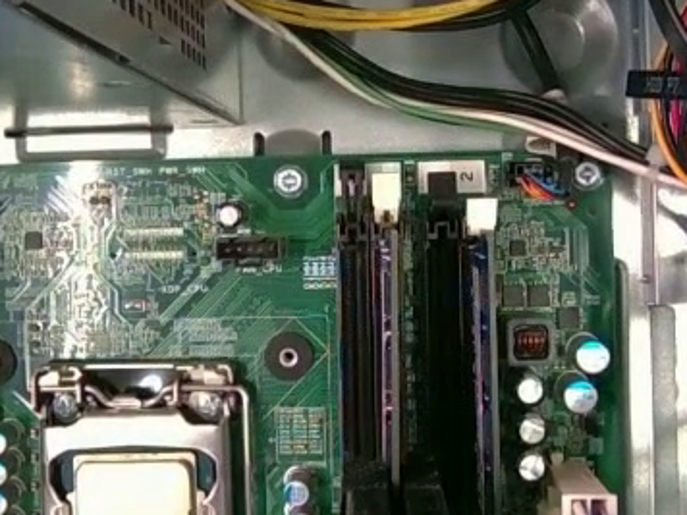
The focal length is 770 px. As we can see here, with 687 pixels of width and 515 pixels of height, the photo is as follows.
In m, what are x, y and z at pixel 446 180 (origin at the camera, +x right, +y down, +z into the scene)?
(0.024, -0.018, 0.181)

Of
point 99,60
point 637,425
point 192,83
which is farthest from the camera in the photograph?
point 637,425

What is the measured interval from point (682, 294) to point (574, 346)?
0.112 feet

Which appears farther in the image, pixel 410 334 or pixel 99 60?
pixel 410 334

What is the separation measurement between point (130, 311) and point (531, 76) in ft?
0.38

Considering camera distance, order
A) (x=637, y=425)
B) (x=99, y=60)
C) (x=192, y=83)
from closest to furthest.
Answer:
(x=99, y=60)
(x=192, y=83)
(x=637, y=425)

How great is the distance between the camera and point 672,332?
0.19 metres

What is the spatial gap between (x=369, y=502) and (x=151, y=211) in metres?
0.09

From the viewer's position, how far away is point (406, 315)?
18.2 cm

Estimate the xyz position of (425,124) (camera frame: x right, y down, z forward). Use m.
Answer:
(0.021, -0.034, 0.191)

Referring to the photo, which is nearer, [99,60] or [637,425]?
[99,60]

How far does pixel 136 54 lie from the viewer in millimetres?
111

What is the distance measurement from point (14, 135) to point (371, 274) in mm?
98

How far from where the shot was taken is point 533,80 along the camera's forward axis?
190mm

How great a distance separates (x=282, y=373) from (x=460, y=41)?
9.4cm

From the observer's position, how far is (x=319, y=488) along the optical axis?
0.630ft

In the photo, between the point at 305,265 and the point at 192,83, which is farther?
the point at 305,265

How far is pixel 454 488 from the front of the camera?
0.18 meters

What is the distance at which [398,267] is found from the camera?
174 millimetres

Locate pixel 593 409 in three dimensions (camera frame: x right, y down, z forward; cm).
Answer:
(5.9, 3.6, 18.4)

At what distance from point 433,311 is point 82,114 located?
0.09m

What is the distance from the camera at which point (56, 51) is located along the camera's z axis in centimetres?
9.5

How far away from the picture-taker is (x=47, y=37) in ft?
0.28
